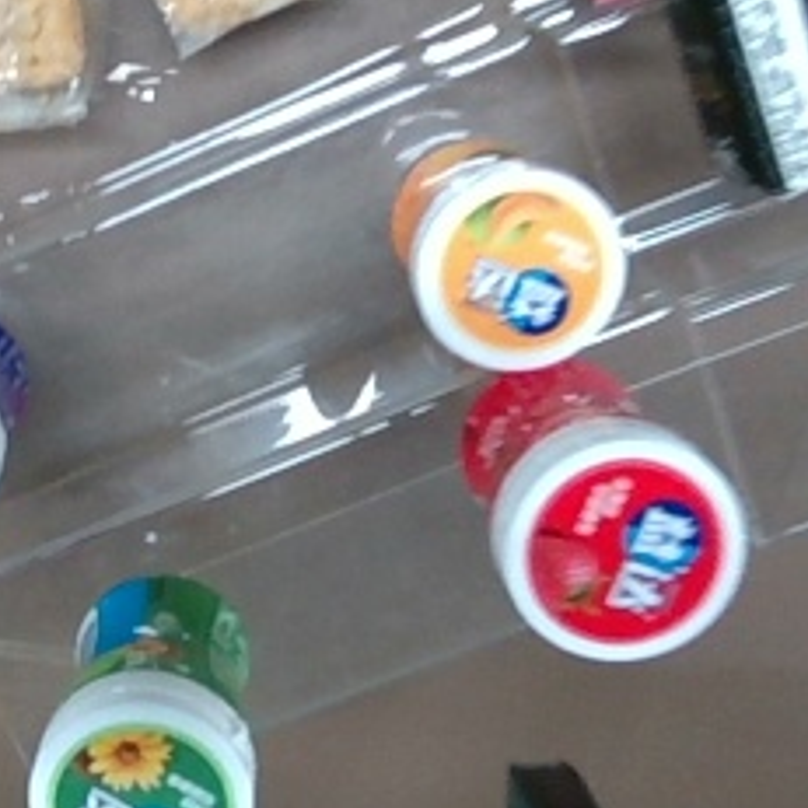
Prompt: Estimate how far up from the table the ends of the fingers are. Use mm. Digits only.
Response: 385

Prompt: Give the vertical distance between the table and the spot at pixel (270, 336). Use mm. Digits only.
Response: 0

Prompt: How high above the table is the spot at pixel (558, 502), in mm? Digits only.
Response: 232

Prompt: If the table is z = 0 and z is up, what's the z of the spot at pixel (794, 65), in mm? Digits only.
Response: 142

